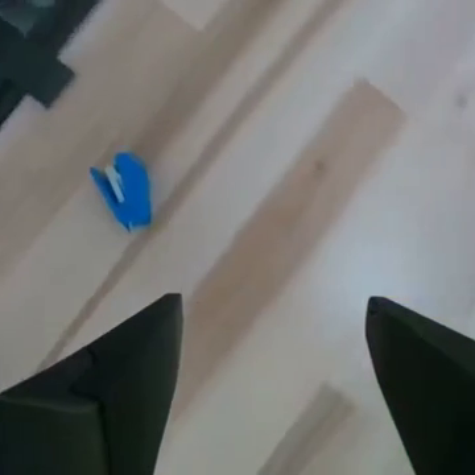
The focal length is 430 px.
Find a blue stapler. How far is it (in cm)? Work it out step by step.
Location: (126, 194)
Endpoints: (112, 161), (147, 226)
Size in pixels = √((147 − 112)² + (226 − 161)²) = 74 px
Physical size ≈ 3.9 cm
Distance = focal length × physical size ÷ size in pixels = 430 × 3.9 ÷ 74 = 22.7 cm
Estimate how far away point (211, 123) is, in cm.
23.7
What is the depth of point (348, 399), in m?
0.236
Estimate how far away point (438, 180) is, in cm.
24.1
